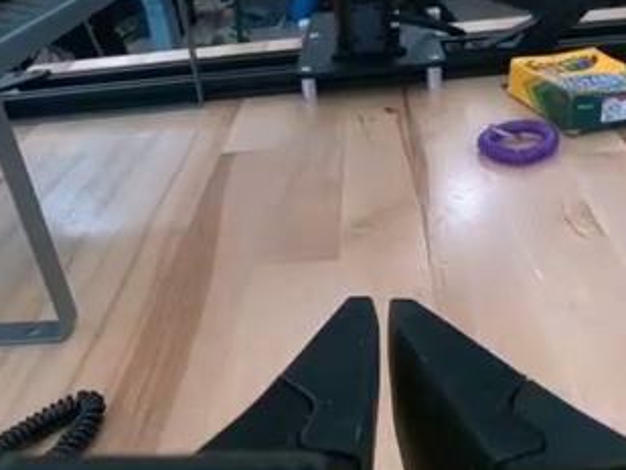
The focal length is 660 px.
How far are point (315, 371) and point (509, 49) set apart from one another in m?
0.527

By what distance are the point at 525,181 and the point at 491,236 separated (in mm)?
66

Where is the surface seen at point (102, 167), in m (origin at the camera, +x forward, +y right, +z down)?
(0.489, -0.156, -0.051)

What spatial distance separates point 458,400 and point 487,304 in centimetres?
24.0

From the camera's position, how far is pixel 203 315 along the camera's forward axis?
0.320m

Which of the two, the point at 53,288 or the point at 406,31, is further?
the point at 406,31

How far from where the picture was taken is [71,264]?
376 mm

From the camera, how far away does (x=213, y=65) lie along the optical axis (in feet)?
1.999

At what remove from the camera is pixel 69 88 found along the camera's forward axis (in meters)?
0.605

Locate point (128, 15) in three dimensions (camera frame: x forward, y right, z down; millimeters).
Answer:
(2387, -674, -805)

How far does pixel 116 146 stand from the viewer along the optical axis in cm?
52.1

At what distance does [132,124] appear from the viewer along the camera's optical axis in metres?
0.557

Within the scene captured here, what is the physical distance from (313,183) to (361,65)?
0.576 feet

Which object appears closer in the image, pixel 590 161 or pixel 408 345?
pixel 408 345

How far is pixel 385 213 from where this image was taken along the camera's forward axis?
15.05 inches

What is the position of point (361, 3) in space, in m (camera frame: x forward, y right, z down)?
(0.535, 0.040, -0.191)

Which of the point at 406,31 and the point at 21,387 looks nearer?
the point at 21,387

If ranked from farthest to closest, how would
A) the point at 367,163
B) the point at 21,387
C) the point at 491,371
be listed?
the point at 367,163 → the point at 21,387 → the point at 491,371

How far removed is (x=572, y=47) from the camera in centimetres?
55.2

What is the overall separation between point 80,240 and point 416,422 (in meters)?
0.349

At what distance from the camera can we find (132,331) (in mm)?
317

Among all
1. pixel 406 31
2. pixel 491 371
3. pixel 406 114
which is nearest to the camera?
pixel 491 371

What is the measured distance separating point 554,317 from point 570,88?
21.8 cm
